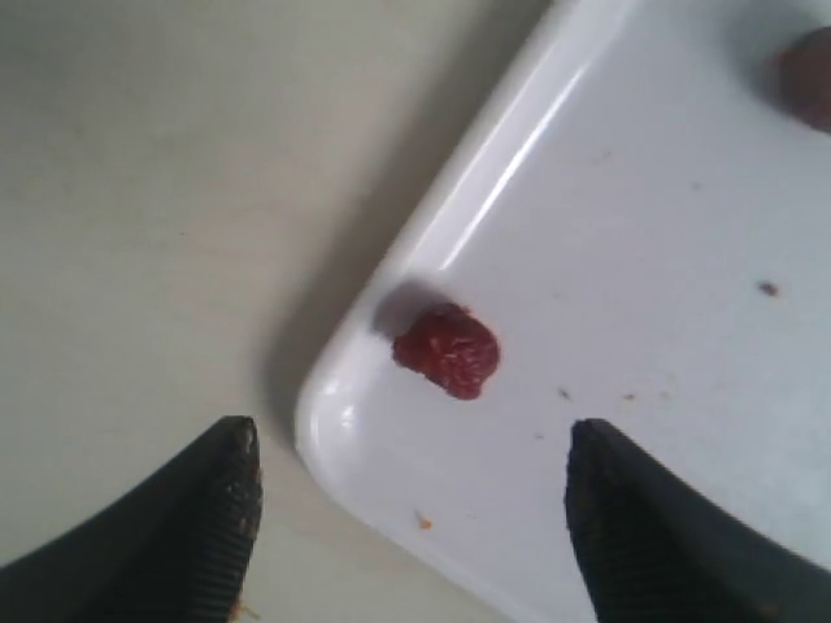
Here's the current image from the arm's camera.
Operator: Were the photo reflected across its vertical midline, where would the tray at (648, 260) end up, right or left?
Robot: Left
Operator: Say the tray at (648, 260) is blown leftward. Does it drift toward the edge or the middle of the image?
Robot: The middle
